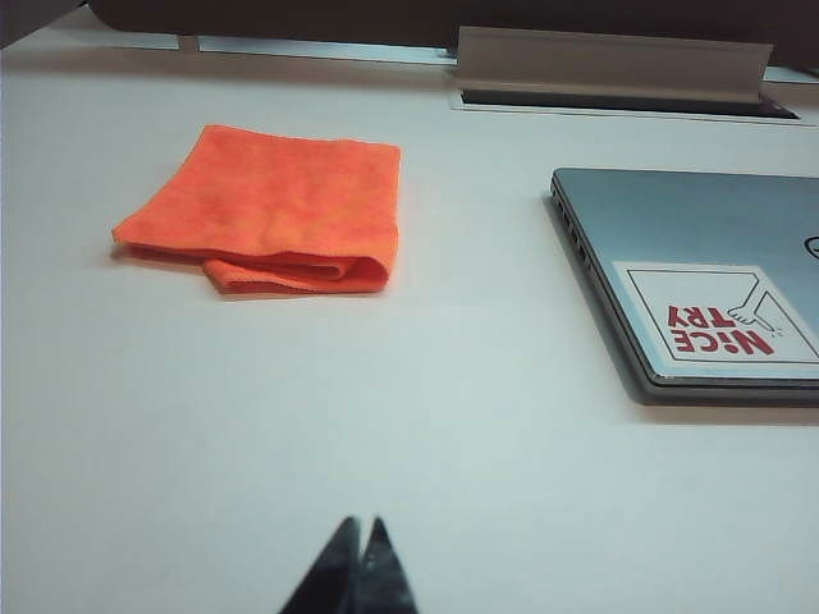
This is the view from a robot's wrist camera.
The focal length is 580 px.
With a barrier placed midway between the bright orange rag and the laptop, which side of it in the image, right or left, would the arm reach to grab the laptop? right
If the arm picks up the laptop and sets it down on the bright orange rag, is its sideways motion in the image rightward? no
